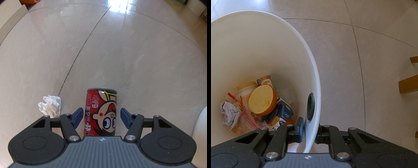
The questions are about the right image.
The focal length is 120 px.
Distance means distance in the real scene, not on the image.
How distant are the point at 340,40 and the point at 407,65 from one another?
407 millimetres

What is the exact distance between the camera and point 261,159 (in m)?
0.048

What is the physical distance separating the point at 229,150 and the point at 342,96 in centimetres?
36.8

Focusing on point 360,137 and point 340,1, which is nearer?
point 360,137

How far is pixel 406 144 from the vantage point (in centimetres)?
40.5

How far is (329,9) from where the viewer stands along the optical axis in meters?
0.460

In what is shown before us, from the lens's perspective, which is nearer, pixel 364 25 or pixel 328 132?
pixel 328 132

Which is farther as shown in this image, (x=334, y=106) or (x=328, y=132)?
(x=334, y=106)

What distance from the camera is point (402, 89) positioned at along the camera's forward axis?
43.1 cm

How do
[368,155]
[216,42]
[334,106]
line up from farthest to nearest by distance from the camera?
[334,106] → [216,42] → [368,155]

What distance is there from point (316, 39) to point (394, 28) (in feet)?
1.679

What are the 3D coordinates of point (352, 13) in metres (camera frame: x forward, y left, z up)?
(0.478, -0.182, 0.342)

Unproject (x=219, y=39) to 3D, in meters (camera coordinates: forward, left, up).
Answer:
(0.130, 0.147, 0.072)

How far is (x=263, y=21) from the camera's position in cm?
12.5

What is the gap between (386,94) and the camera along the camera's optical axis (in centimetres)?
42.3

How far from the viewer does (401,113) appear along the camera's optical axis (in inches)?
16.70

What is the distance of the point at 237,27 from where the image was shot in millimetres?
131

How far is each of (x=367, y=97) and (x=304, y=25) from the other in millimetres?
362

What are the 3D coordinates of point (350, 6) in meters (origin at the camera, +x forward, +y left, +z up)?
(0.488, -0.181, 0.393)

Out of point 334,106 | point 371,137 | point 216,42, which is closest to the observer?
point 371,137

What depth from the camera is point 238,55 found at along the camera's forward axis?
0.592ft

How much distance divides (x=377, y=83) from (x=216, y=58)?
0.503m

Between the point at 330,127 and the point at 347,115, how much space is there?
1.006 feet
